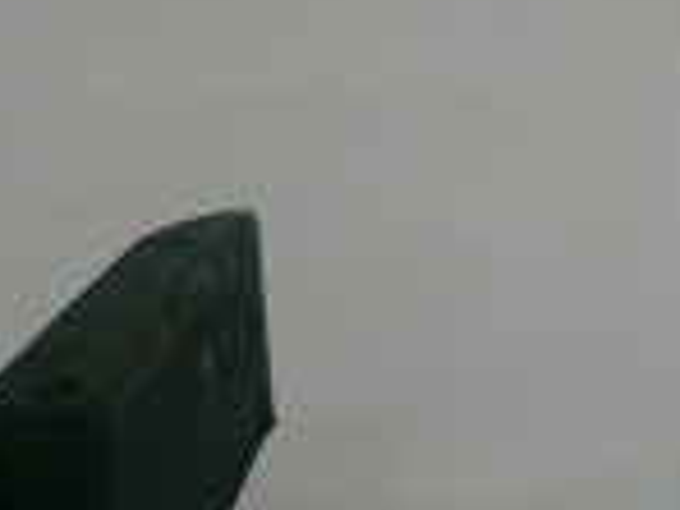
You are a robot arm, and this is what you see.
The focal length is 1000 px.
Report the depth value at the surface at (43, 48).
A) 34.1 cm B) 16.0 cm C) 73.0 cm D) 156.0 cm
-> A
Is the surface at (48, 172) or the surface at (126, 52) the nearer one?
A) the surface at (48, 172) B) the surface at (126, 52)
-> A
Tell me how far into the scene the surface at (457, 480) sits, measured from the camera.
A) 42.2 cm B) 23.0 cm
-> B
